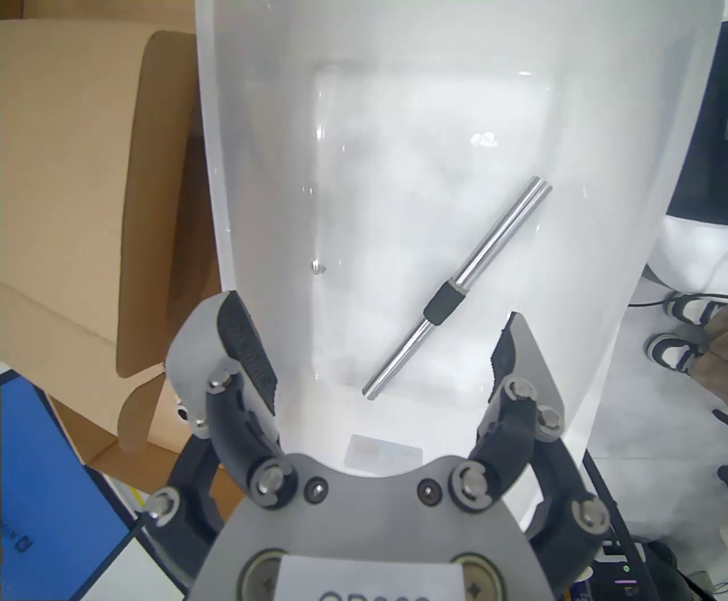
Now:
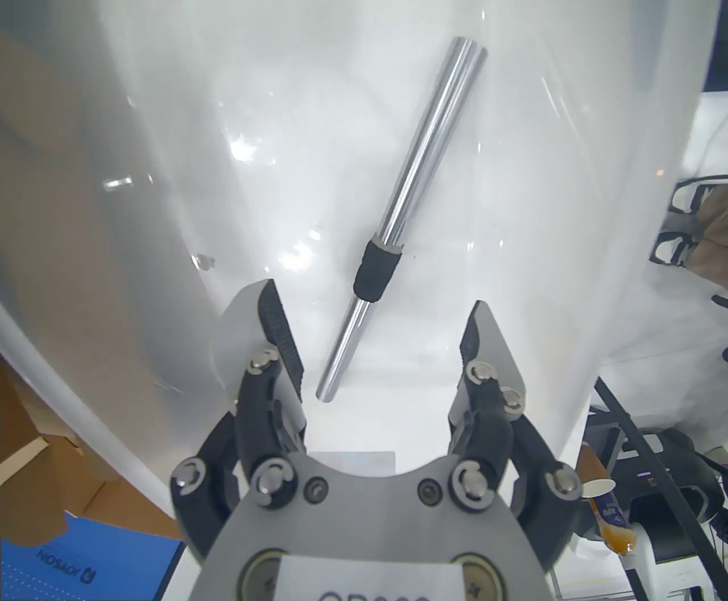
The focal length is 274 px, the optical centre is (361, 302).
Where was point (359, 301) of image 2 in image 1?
[425, 322]
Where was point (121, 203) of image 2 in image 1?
[295, 216]
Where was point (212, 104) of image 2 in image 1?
[370, 170]
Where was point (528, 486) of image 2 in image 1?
on the gripper
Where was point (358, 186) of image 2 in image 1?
[448, 244]
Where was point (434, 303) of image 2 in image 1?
[479, 340]
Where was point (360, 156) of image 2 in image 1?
[457, 225]
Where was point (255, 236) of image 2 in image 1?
[363, 259]
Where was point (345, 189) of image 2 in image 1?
[439, 243]
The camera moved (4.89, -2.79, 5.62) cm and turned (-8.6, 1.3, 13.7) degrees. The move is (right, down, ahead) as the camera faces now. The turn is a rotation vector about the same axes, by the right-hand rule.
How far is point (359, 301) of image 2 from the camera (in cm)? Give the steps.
In image 1: (425, 322)
Lens distortion: small
With the camera's turn undone = (425, 322) rotated by (8.6, -1.3, -13.7) degrees = (417, 266)
Shift in x = 417 − 359 = 58 px
Pixels from centre = 417 − 361 = 56 px
Depth = (focal length × move right − pixels from centre × move ahead) / shift = (274 × 4.89 − 56 × 5.62) / 58 = (1339.86 − 314.72) / 58 = 1025.14 / 58 = 17.7 cm
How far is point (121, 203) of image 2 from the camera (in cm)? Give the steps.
In image 1: (295, 216)
Lens distortion: too large to triangulate
Estimated depth ≈ 12.6 cm
